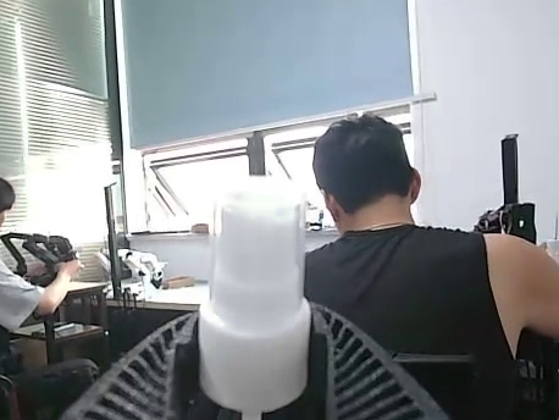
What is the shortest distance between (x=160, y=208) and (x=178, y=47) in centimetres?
86.5

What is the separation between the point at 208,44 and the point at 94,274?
1.389 meters

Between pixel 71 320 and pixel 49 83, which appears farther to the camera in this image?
pixel 49 83

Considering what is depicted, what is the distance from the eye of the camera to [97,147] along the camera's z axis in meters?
3.170

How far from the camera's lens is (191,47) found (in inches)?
112.46

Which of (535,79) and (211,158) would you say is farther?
(211,158)

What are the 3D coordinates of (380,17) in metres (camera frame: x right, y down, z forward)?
(0.403, -0.768, 2.236)

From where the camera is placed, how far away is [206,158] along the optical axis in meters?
2.890

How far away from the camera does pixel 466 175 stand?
207.4 centimetres

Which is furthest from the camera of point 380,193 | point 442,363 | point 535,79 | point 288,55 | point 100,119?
point 100,119

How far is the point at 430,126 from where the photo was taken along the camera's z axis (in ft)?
7.054

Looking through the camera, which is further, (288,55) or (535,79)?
(288,55)

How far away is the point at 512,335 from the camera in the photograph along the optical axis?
772 mm

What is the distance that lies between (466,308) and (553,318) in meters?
0.150

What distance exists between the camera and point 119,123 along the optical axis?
3.257 meters

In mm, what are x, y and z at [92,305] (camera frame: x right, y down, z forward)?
(-770, 395, 2276)

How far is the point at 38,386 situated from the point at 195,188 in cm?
134.6

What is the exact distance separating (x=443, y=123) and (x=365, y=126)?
1.329m

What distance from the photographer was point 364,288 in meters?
0.788

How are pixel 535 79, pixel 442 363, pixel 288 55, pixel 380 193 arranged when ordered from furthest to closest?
1. pixel 288 55
2. pixel 535 79
3. pixel 380 193
4. pixel 442 363

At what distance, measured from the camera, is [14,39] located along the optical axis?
2.873m

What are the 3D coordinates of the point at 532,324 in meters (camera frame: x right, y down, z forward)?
(0.369, 0.166, 0.799)

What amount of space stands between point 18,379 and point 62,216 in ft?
4.315
